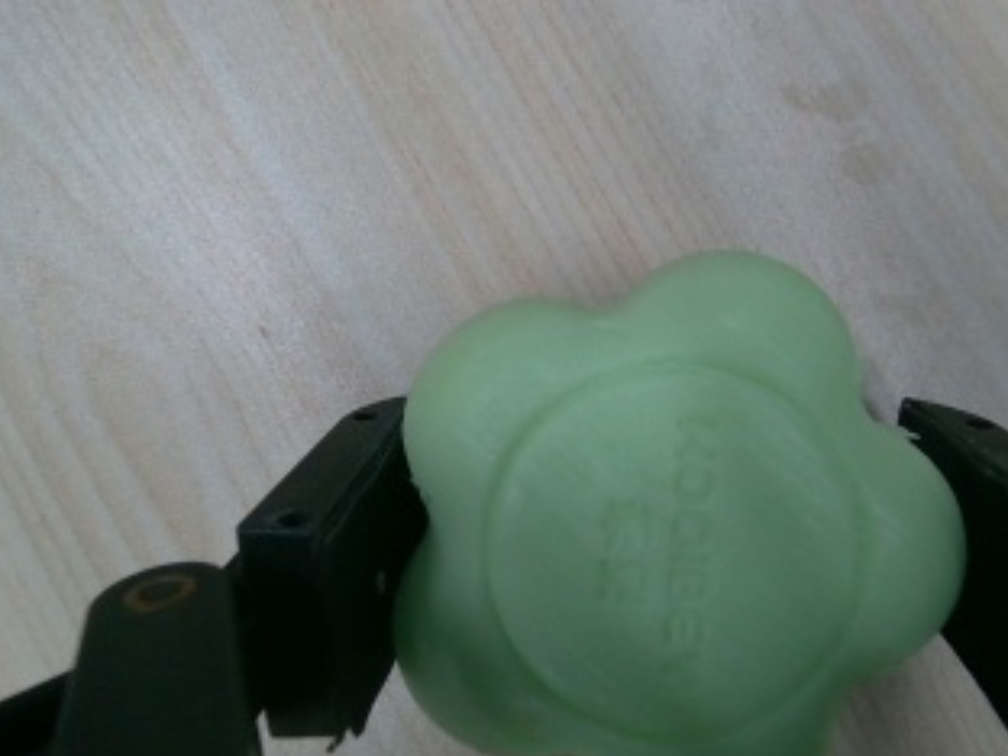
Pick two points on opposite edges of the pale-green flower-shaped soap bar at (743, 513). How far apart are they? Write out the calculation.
True size ≈ 5.2 cm
Edges: (431, 513), (957, 513)
Size in pixels = 957 - 431 = 526 px
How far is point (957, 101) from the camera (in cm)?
10.5
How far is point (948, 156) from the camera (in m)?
0.10
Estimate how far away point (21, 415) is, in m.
0.11
